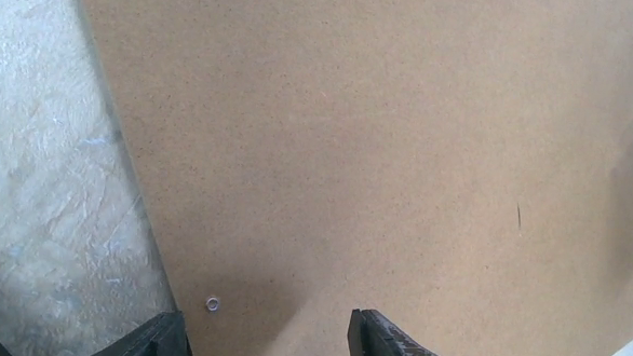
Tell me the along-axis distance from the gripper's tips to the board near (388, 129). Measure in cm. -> Roughly 8.1 centimeters.
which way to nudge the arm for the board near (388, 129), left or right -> Right, as far as I can tell.
